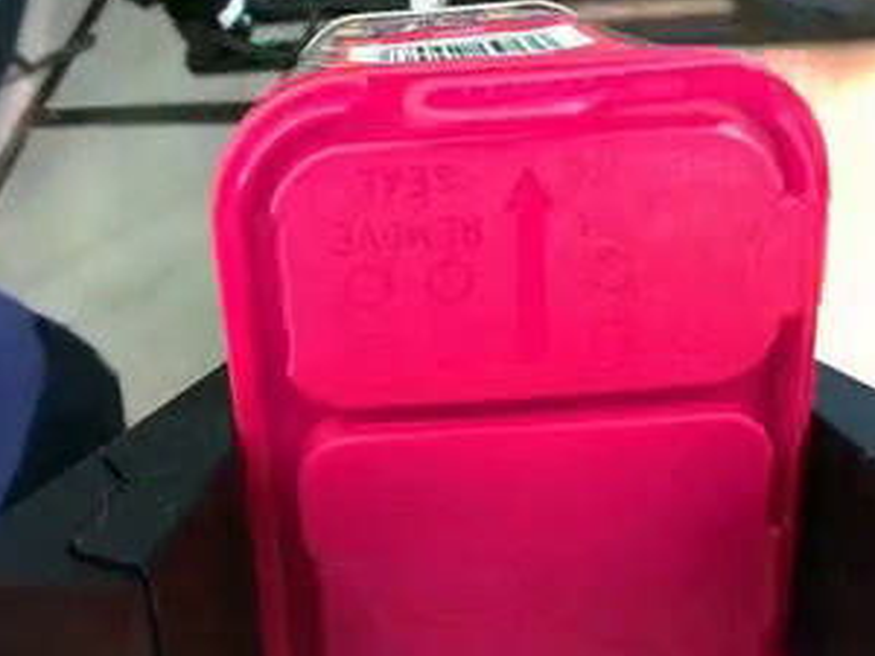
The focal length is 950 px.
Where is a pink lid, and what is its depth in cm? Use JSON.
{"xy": [523, 225], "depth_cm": 6.5}
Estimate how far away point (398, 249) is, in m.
0.07
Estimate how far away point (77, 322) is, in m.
1.99
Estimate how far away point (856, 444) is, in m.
0.08
